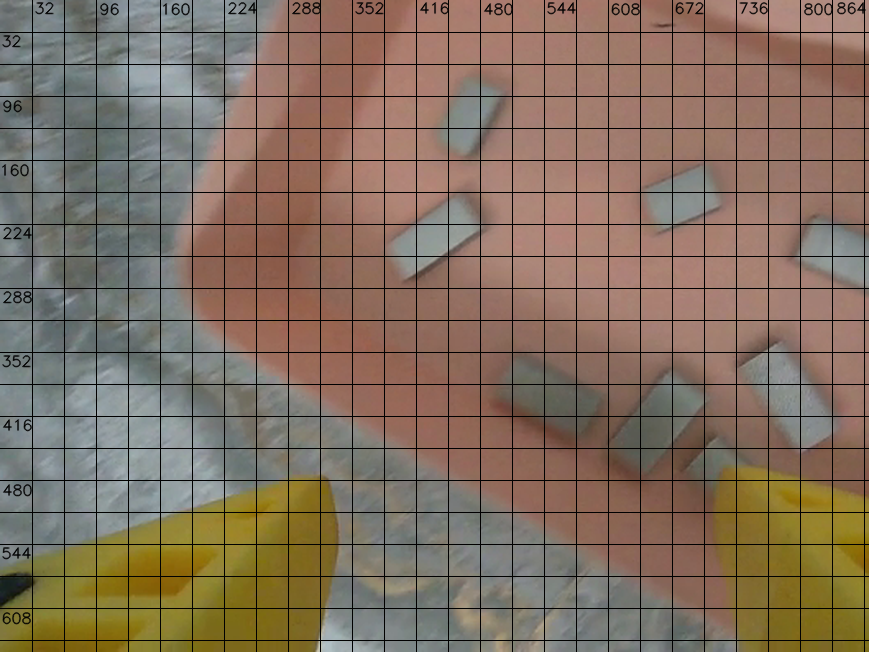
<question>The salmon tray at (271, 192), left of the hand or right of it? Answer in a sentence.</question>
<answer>In this image, the salmon tray at (271, 192) sits on the gripper's left.</answer>
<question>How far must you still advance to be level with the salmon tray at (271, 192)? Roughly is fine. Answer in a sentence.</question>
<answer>Counting only the direction the gripper points, the salmon tray at (271, 192) is ahead of the jaw tips by 4 inches.</answer>
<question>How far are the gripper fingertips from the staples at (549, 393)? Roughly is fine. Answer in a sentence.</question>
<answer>From the end effector fingertips to the staples at (549, 393) it is 3 inches.</answer>
